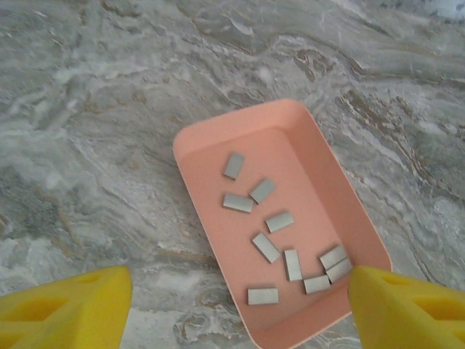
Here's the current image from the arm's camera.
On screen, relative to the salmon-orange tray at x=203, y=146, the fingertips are lower.
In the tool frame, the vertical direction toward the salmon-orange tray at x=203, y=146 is down.
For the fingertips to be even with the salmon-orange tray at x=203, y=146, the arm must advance 18.7cm.
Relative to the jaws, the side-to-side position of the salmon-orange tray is 3.4cm to the left.
